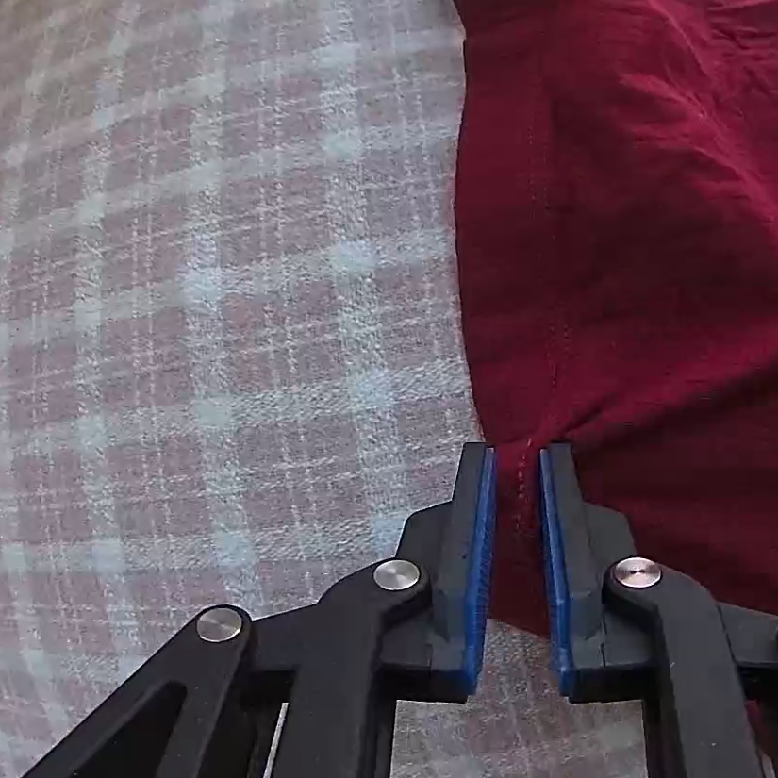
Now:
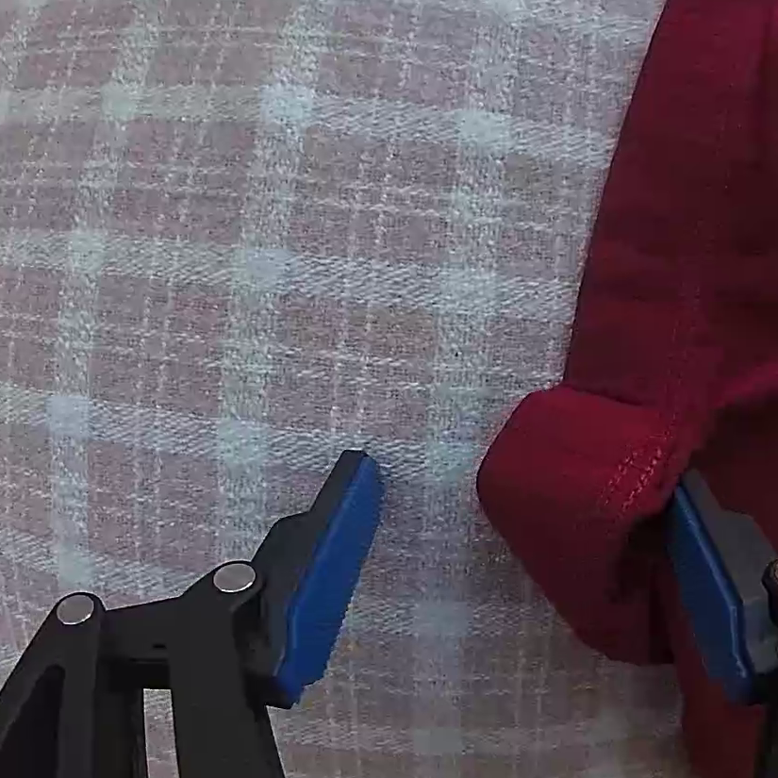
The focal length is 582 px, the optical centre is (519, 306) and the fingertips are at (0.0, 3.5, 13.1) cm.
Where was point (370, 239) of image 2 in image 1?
[286, 370]
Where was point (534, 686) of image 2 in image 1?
[526, 707]
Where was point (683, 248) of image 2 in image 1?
[531, 298]
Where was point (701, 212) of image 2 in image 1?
[537, 263]
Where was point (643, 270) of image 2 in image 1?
[503, 329]
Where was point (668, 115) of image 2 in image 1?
[485, 191]
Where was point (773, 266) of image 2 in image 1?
[607, 288]
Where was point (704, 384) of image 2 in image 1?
[578, 407]
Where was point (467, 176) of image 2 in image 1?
[346, 299]
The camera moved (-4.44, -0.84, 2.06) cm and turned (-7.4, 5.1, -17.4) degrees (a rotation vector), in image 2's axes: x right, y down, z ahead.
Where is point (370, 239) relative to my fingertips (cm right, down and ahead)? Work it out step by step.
In image 1: (286, 370)
Lens distortion: too large to triangulate
Depth ≈ 12.4 cm
Right of the camera = (x - centre x) · depth / focal length = (370 - 519) · 12.4 / 582 = -3.2 cm
Down from the camera = (y - centre y) · depth / focal length = (239 - 306) · 12.4 / 582 = -1.4 cm
From the fingertips = (right, down, depth) - fingertips = (-3.2, -1.4, 12.4) - (0.0, 3.5, 13.1) = (-3.2, -4.9, -0.7) cm
Between the fingers? no
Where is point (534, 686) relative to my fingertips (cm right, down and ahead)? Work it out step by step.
In image 1: (526, 707)
Lens distortion: too large to triangulate
Depth ≈ 12.2 cm
Right of the camera ≈ 0.4 cm
Down from the camera ≈ 9.4 cm
From the fingertips = (right, down, depth) - fingertips = (0.4, 9.4, 12.2) - (0.0, 3.5, 13.1) = (0.4, 5.9, -0.9) cm
Between the fingers? no
